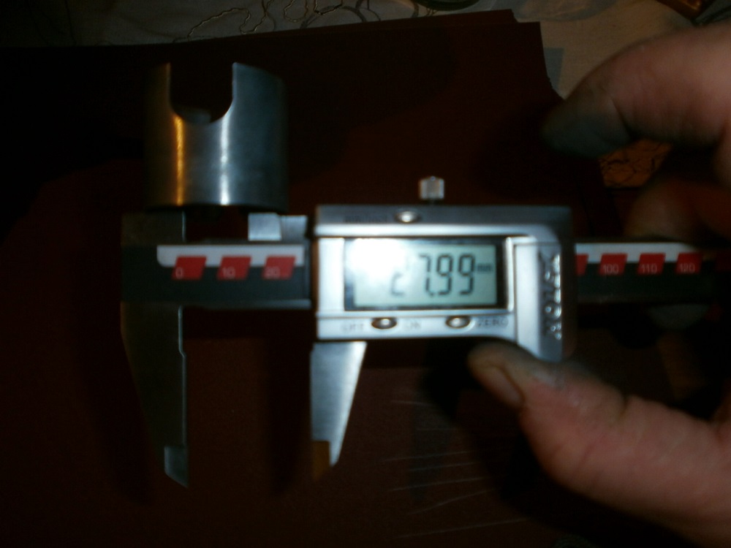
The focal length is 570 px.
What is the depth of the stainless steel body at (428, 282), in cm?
13.3
